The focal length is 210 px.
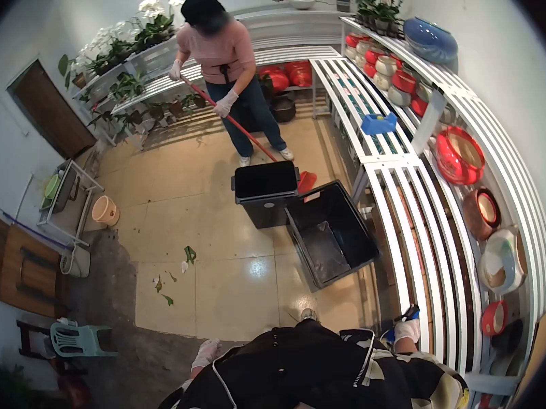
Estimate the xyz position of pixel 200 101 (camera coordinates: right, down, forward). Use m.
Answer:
(-0.718, -1.041, 1.826)

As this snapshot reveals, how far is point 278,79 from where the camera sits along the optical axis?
1.741 meters

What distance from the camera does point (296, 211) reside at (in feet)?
4.329

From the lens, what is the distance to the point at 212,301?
127.7cm

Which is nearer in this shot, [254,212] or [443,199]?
[443,199]

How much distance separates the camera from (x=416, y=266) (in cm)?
62.5

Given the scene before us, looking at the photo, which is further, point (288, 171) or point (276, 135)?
point (276, 135)

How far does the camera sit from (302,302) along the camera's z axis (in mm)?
1226

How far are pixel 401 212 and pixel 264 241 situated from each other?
3.145 feet

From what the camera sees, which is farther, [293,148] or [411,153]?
[293,148]

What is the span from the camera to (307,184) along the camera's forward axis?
5.030ft

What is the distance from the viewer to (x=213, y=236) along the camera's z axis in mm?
1526

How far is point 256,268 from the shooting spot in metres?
1.375

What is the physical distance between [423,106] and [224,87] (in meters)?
1.244

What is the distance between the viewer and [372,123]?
0.881 meters

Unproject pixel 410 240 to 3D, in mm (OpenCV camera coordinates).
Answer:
(533, 139, 675)

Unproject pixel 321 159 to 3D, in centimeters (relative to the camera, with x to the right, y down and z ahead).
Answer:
(41.1, -37.9, 170.1)

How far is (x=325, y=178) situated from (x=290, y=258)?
681mm

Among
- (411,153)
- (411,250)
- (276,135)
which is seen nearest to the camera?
(411,250)

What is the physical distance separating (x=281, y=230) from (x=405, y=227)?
90.9 centimetres

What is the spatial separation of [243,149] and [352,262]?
3.932 feet

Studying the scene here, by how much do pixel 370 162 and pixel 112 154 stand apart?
9.693ft

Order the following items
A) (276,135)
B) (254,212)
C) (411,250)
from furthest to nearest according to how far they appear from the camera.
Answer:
(276,135) → (254,212) → (411,250)
